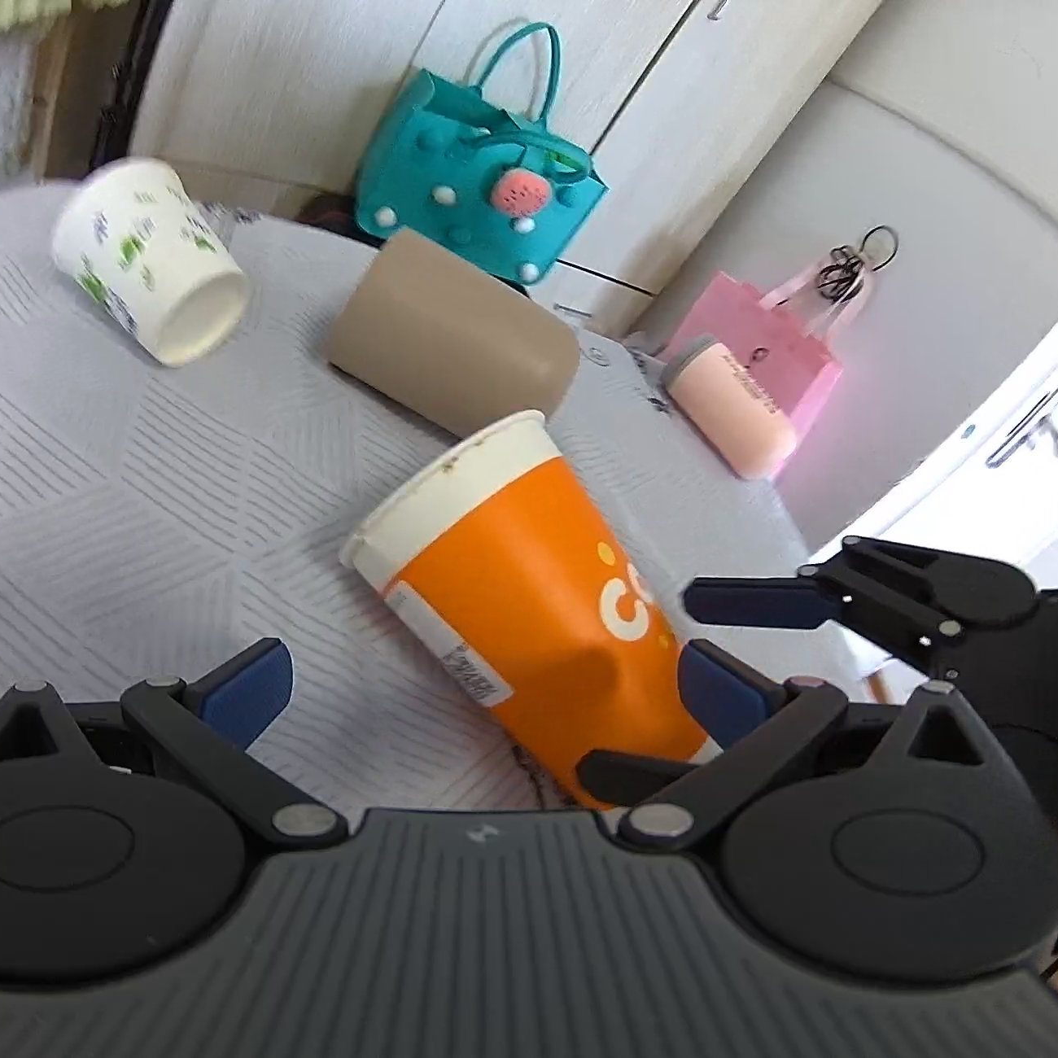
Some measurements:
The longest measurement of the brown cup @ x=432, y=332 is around 0.104 metres.
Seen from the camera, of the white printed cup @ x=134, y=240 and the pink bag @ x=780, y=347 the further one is the pink bag.
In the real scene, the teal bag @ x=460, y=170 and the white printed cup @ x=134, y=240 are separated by 0.568 metres, point to point.
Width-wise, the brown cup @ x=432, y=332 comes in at 0.073 metres.
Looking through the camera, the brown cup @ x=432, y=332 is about 0.257 metres away.
